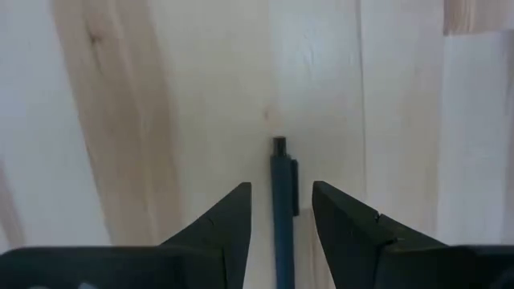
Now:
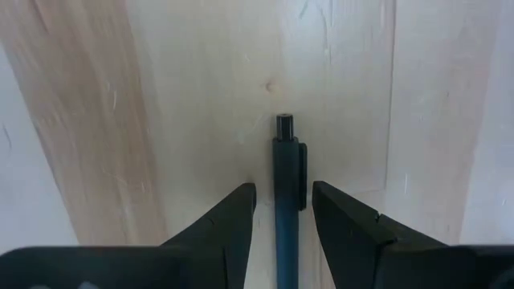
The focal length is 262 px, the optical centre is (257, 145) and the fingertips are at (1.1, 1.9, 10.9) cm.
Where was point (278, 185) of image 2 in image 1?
[275, 192]
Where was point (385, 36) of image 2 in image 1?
[355, 75]
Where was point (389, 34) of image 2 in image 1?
[358, 74]
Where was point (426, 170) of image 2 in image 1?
[397, 180]
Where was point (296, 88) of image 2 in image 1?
[288, 116]
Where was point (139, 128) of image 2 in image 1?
[166, 148]
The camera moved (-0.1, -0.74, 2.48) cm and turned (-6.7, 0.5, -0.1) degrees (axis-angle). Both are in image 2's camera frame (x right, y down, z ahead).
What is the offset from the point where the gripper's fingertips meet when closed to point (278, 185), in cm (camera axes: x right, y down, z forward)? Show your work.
Same point in image 1: (275, 192)
Lens distortion: small
Corrected for the turn = (275, 192) rotated by (6.7, -0.5, 0.1) degrees = (272, 161)
Parallax in y = 161 - 185 = -24 px
Pixels from centre = 161 - 145 = 16 px
Depth = (focal length · move down - pixels from centre · move ahead) / parallax = (262 · (-0.74) - 16 · 2.48) / (-24) = (-193.88 - 39.68) / (-24) = -233.56 / (-24) = 9.7 cm
Right of the camera = (x - centre x) · depth / focal length = (278 - 257) · 9.7 / 262 = 0.8 cm
Down from the camera = (y - centre y) · depth / focal length = (185 - 145) · 9.7 / 262 = 1.5 cm
From the fingertips = (right, down, depth) - fingertips = (0.8, 1.5, 9.7) - (1.1, 1.9, 10.9) = (-0.3, -0.4, -1.2) cm
Is that point where the fingertips would close? yes
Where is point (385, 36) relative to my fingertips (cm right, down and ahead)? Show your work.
Same point in image 1: (355, 75)
Lens distortion: small
Corrected for the turn = (355, 75) rotated by (6.7, -0.5, 0.1) degrees = (356, 41)
Parallax in x = 356 - 385 = -29 px
Pixels from centre = 356 - 257 = 99 px
Depth = (focal length · move right - pixels from centre · move ahead) / parallax = (262 · (-0.1) - 99 · 2.48) / (-29) = (-26.2 - 245.52) / (-29) = -271.72 / (-29) = 9.4 cm
Right of the camera = (x - centre x) · depth / focal length = (385 - 257) · 9.4 / 262 = 4.6 cm
Down from the camera = (y - centre y) · depth / focal length = (36 - 145) · 9.4 / 262 = -3.9 cm
From the fingertips = (right, down, depth) - fingertips = (4.6, -3.9, 9.4) - (1.1, 1.9, 10.9) = (3.5, -5.8, -1.5) cm
Is that point where the fingertips would close? no
